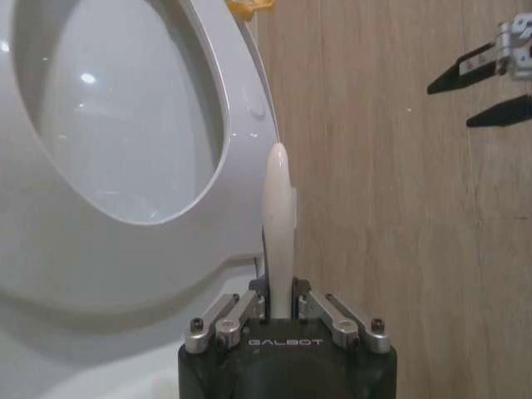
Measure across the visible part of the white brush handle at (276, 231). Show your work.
True size ≈ 1.9 cm
Edges: (263, 231), (293, 231)
Apparent size = 293 - 263 = 30 px
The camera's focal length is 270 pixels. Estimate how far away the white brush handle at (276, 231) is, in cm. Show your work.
Distance from the camera = focal length * true size / apparent size = 270 * 1.9 / 30 = 17.1 cm
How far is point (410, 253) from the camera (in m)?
0.536
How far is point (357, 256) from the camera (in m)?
0.618
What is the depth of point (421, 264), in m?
0.519
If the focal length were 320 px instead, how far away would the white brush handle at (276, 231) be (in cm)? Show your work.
Distance from the camera = focal length * true size / apparent size = 320 * 1.9 / 30 = 20.3 cm
